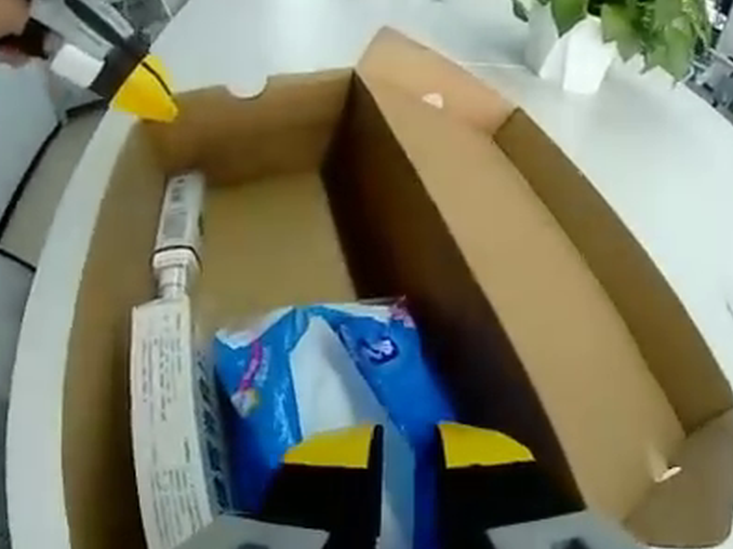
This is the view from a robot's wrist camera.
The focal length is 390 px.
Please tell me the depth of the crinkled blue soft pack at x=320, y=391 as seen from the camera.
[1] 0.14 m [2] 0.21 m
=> 1
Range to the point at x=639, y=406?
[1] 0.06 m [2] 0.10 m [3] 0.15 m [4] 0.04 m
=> 3
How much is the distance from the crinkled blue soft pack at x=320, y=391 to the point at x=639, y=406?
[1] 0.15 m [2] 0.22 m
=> 1
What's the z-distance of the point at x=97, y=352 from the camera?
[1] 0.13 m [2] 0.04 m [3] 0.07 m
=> 1
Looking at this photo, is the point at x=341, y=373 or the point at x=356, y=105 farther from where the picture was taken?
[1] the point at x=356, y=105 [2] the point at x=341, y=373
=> 1
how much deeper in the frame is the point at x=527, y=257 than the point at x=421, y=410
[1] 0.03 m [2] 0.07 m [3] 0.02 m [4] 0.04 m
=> 4
